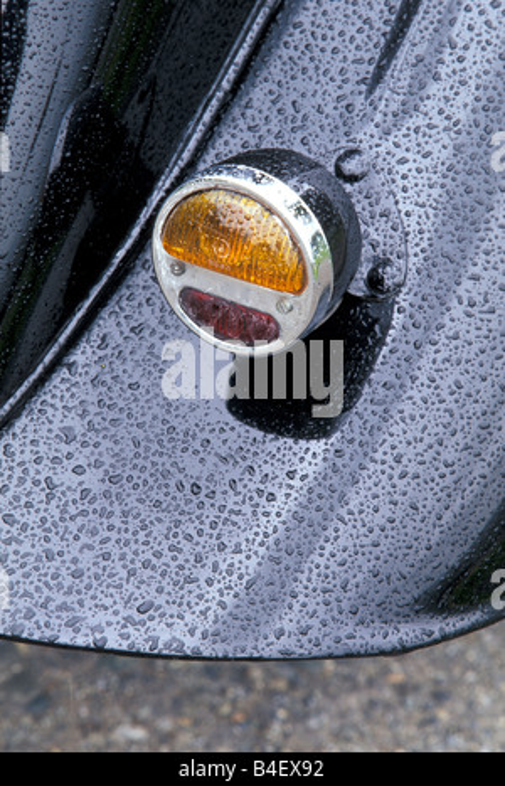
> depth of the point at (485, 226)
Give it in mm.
534
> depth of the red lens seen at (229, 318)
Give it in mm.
494
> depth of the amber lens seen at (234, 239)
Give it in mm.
471
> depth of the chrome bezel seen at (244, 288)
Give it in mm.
480
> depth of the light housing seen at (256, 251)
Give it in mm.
471
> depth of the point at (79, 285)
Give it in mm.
571
